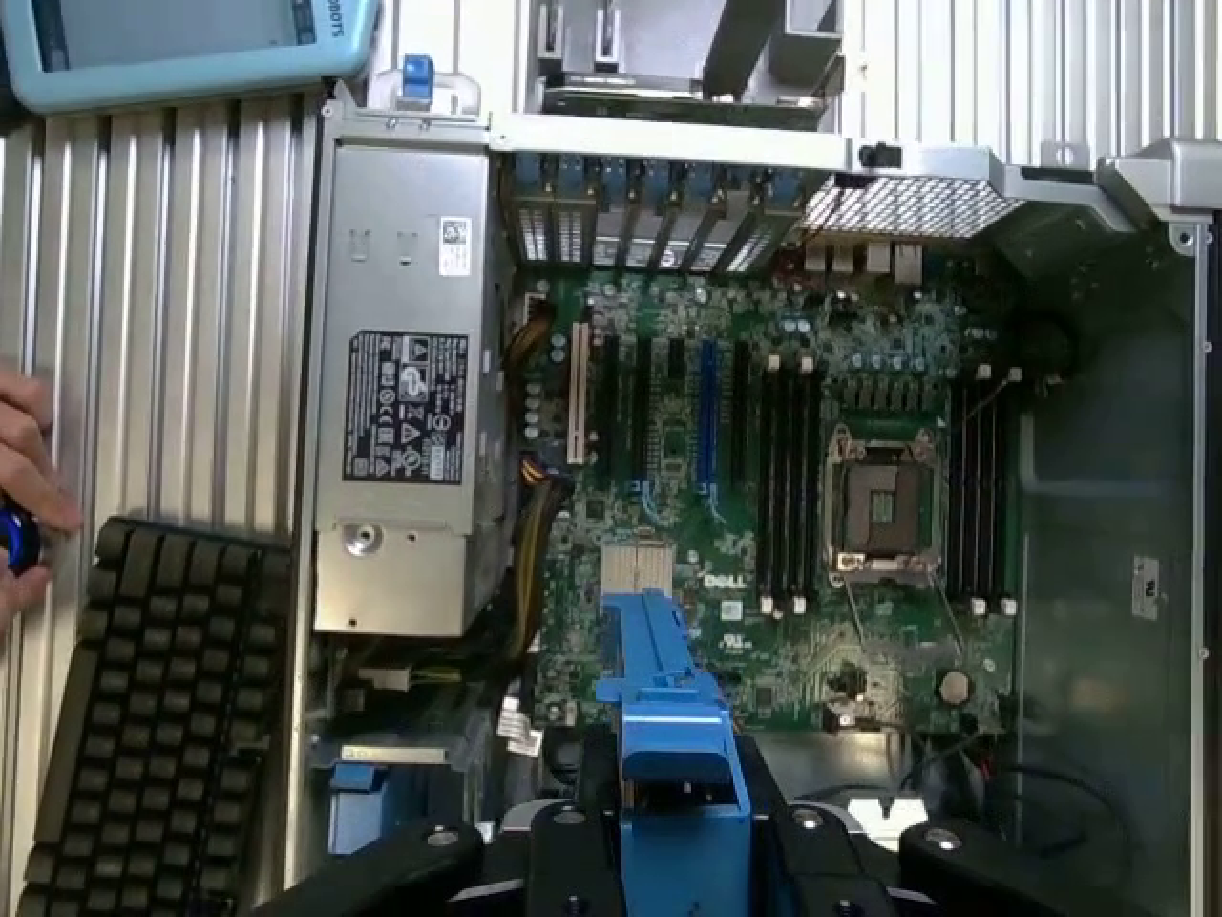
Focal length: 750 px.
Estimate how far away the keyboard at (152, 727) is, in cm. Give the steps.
Actual size ≈ 12.2 cm
Edge pixels: (59, 711), (270, 747)
Size in pixels = √((270 − 59)² + (747 − 711)²) = 214 px
Distance from the camera = focal length × actual size / size in pixels = 750 × 12.2 / 214 = 42.8 cm
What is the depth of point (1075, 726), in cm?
42.6
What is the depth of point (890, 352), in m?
0.484
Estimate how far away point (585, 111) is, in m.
0.433
